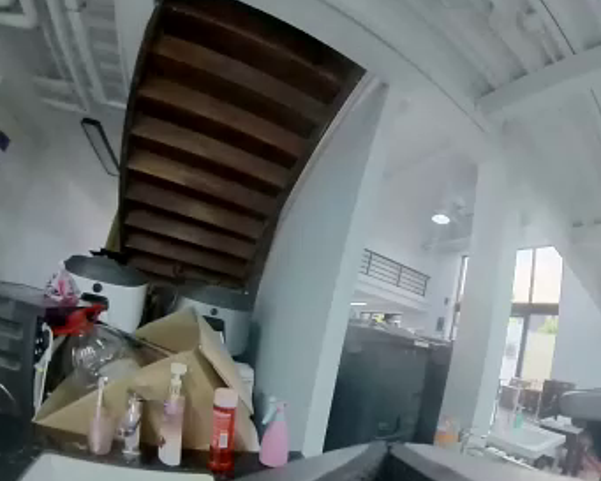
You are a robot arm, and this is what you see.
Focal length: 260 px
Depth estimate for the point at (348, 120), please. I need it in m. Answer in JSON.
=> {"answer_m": 2.052}
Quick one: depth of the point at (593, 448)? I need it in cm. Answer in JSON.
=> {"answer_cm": 9.9}
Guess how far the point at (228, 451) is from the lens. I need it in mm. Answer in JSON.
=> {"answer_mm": 570}
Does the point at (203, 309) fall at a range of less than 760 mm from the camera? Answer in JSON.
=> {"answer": false}
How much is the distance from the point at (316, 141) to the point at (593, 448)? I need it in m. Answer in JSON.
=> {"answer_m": 2.041}
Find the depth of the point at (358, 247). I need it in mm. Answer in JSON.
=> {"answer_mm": 1199}
